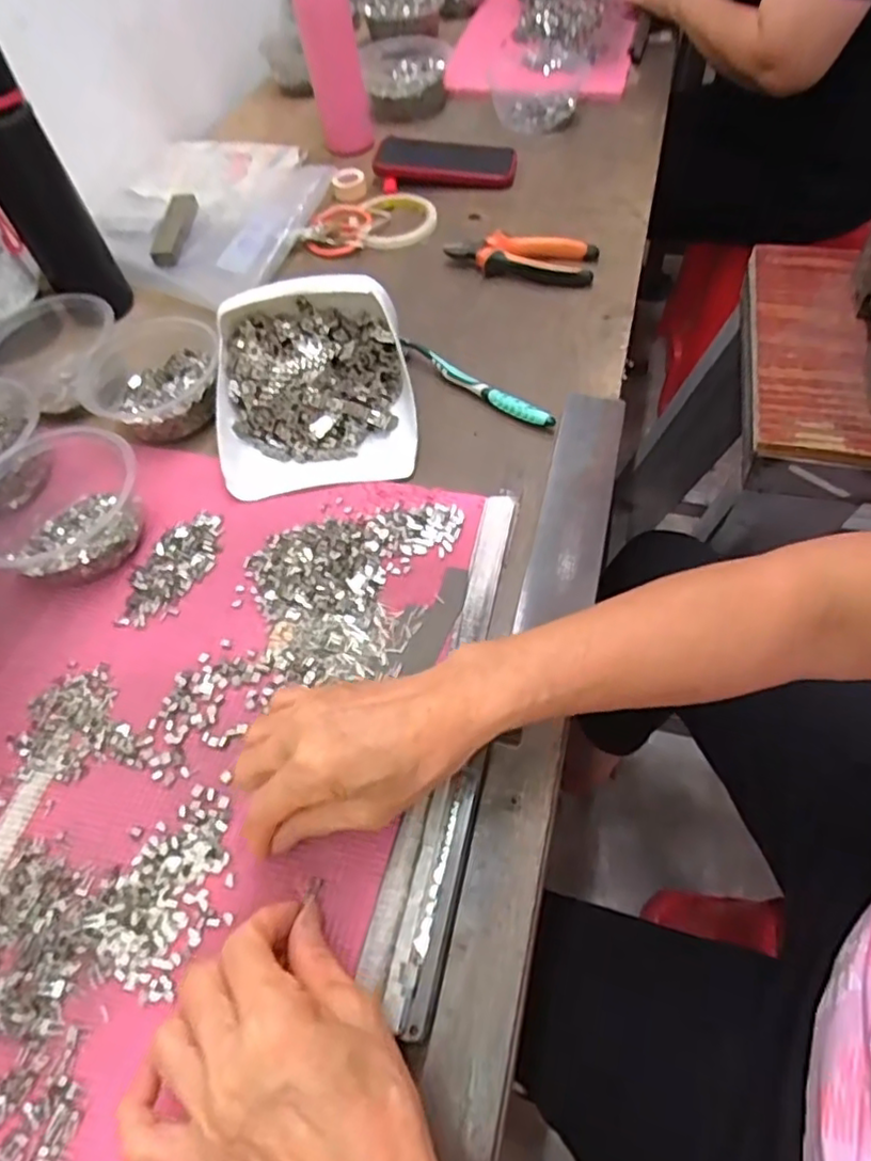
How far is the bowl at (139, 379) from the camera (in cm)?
57.5
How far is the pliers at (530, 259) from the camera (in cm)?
68.3
